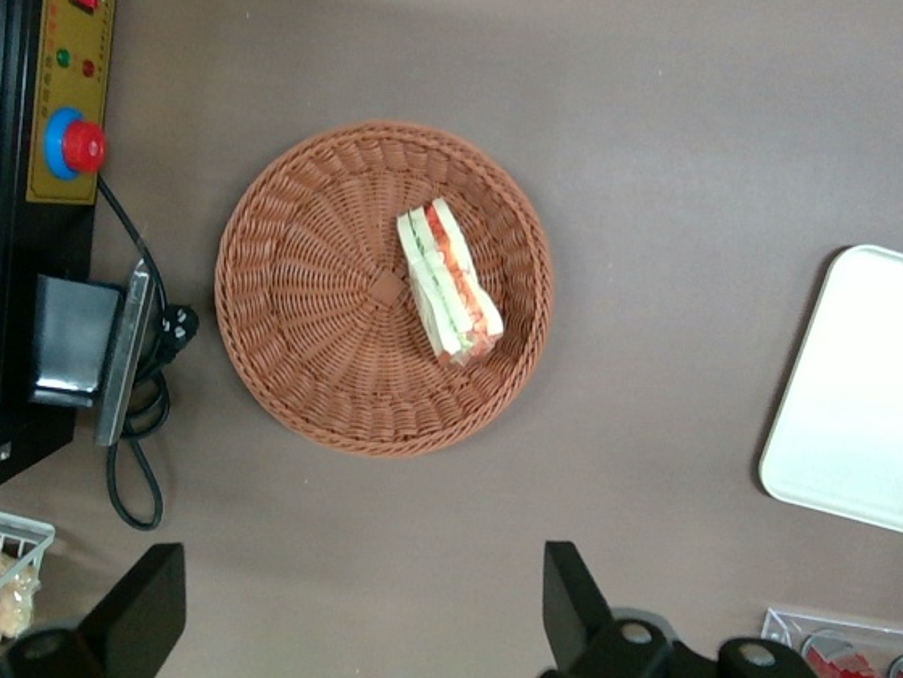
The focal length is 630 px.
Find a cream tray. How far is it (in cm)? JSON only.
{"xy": [884, 405], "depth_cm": 61.2}
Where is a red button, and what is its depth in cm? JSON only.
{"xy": [73, 147], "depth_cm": 48.7}
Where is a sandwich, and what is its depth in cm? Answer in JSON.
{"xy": [447, 283], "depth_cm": 52.7}
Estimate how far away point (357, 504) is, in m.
0.612
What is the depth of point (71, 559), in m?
0.609
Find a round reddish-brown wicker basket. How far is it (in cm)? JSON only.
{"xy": [318, 291], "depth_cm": 57.0}
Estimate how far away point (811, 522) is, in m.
0.627
